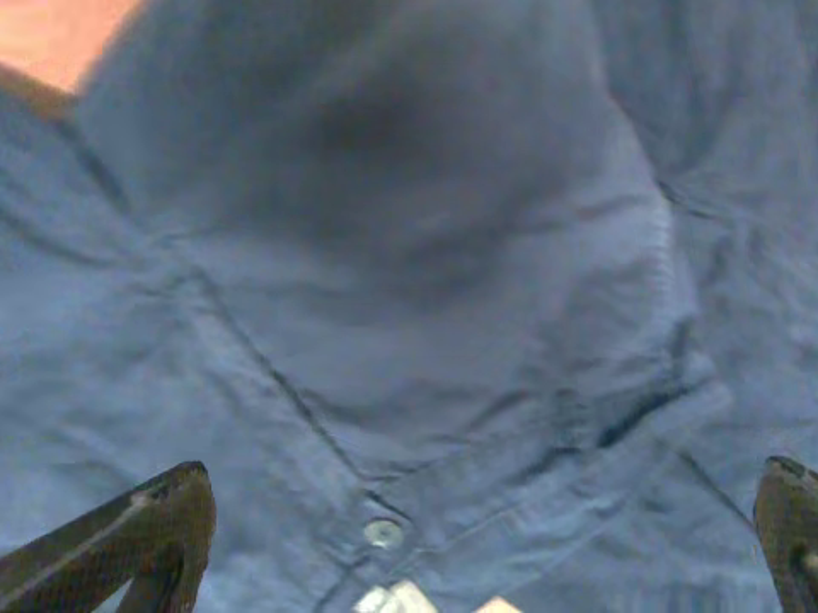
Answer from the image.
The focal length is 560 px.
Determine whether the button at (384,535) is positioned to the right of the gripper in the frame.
No.

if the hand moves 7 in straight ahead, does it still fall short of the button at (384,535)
No.

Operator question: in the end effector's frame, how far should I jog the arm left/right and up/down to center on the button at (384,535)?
Left: 2.0 in, then down: 6.3 in.

